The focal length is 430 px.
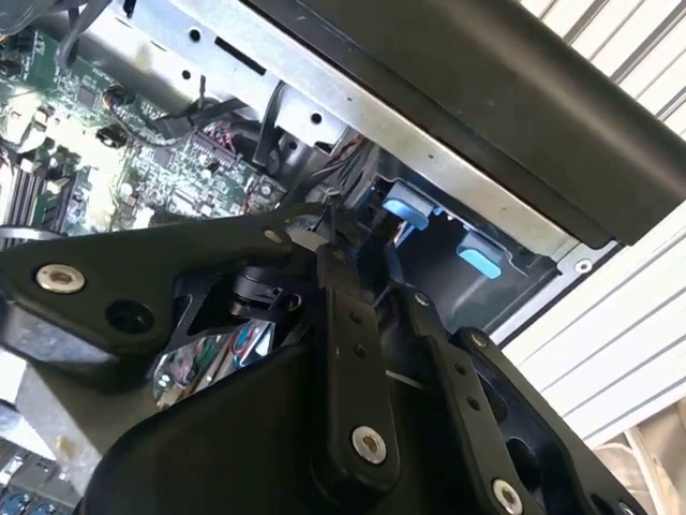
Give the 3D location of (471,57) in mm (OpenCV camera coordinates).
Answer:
(33, -51, 108)

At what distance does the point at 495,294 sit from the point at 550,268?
35mm

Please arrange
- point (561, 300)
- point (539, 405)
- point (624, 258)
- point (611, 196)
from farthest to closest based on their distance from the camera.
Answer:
point (624, 258), point (561, 300), point (611, 196), point (539, 405)

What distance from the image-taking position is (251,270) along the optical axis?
0.10 meters

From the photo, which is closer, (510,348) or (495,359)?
(495,359)

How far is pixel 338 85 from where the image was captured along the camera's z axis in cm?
11.5

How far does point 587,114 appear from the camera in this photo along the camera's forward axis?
114mm

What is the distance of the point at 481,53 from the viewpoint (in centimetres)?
10.8

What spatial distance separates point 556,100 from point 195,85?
236 millimetres

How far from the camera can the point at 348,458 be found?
0.06 metres

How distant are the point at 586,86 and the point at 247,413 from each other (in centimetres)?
11.7

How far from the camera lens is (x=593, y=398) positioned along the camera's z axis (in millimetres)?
387

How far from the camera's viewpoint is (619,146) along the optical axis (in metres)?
0.12

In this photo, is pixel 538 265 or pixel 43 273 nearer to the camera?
pixel 43 273

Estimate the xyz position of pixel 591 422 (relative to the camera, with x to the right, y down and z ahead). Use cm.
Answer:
(23.9, 15.9, 40.2)

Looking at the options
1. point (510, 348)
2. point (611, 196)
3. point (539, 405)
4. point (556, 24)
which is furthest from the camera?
point (510, 348)

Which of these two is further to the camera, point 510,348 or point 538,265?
point 510,348

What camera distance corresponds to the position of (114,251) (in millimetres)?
77

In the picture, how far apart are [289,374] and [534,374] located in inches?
14.22

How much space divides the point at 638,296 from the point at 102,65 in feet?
1.38

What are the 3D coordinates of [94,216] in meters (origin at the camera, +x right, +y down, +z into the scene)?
(-0.188, -0.031, 0.321)

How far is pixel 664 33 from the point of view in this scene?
0.24 meters

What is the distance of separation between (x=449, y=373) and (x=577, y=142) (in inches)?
2.98
